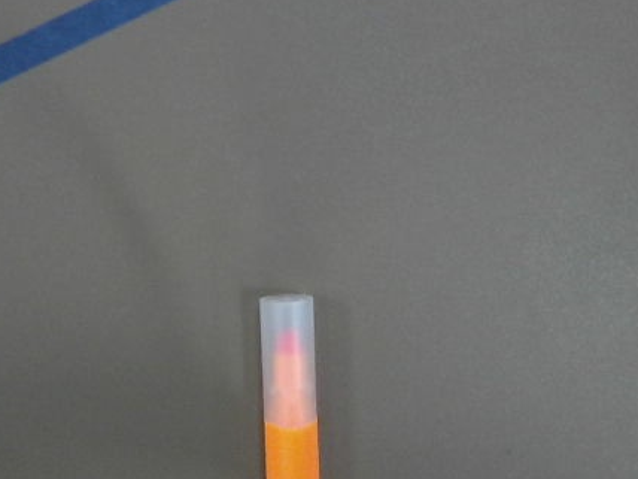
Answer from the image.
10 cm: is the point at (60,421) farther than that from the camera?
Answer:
Yep.
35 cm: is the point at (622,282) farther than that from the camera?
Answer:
Nope.
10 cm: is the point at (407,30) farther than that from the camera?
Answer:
Yep.
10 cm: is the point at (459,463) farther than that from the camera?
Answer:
Yep.
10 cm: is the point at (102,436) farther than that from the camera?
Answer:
Yep.
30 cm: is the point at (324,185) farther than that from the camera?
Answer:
Nope.
